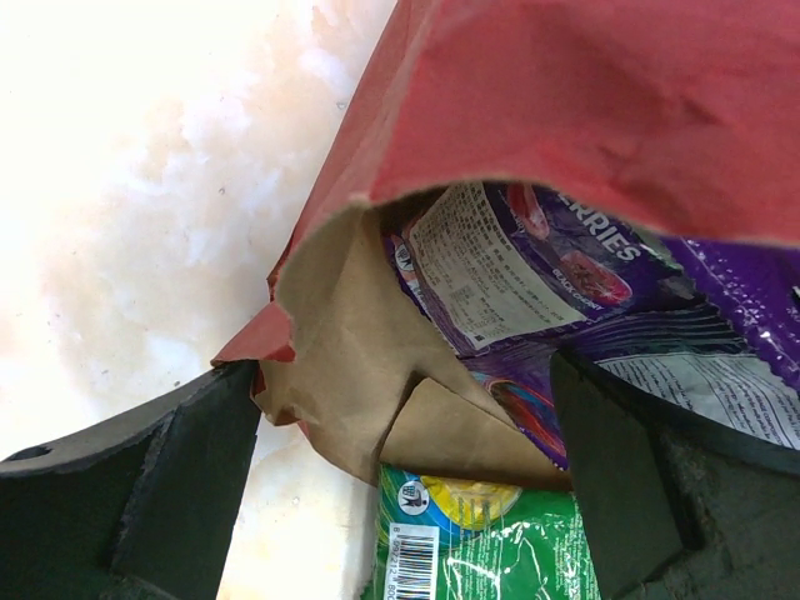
- Using pixel coordinates with the origin at the top-left corner, does the teal packet at (456, 540) have a smaller x value than the purple packet at (751, 281)?
- Yes.
- Which of the teal packet at (456, 540) or the purple packet at (751, 281) would a ball rolled straight from the camera at constant speed take longer to hit, if aimed at each in turn?
- The teal packet.
- If the picture were rotated 90 degrees clockwise, would the teal packet at (456, 540) appear below or above the purple packet at (751, 281)?
- Above.
- With one ping from a sonar on the camera, would it pick up the echo off the teal packet at (456, 540) before the one off the purple packet at (751, 281)?
- No.
